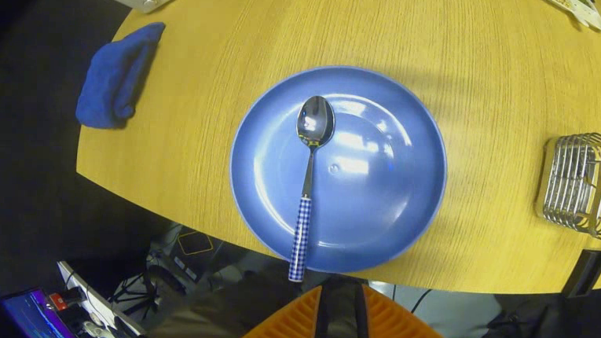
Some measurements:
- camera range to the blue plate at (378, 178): 242 millimetres
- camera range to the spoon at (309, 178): 253 millimetres
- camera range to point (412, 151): 227 millimetres
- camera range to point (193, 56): 325 millimetres
